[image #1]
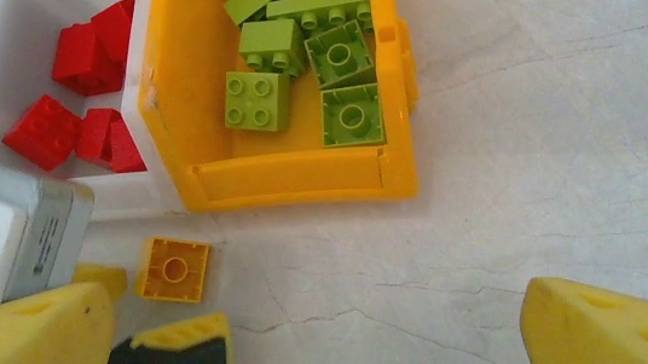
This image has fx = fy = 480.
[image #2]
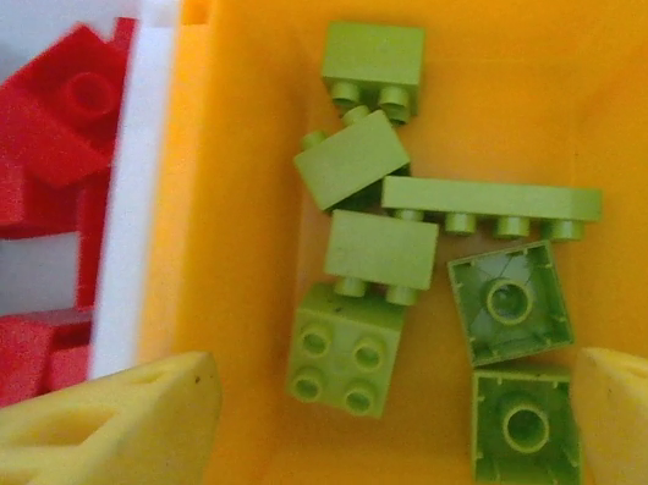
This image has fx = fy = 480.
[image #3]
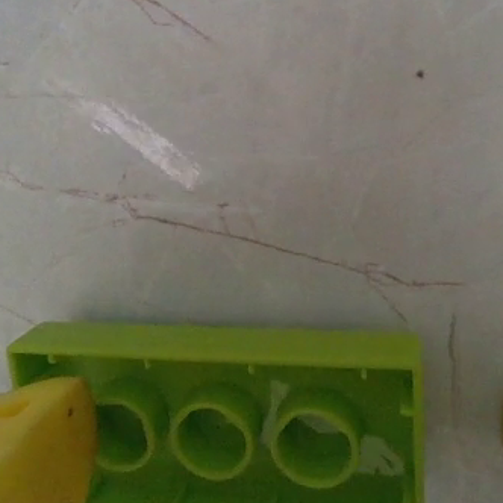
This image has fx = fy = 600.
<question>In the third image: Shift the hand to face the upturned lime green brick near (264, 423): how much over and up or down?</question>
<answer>0.5 centimetres left, 0.3 centimetres down</answer>
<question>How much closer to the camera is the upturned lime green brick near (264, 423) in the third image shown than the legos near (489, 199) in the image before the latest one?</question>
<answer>4.7 centimetres</answer>
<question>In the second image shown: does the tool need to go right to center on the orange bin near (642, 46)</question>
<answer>yes</answer>
